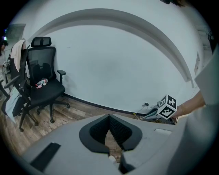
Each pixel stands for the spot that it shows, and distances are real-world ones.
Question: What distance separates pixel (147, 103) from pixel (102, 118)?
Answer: approx 113.3 cm

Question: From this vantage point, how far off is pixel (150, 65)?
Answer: About 57.5 cm from the camera.

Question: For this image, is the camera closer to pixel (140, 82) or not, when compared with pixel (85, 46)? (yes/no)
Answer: no

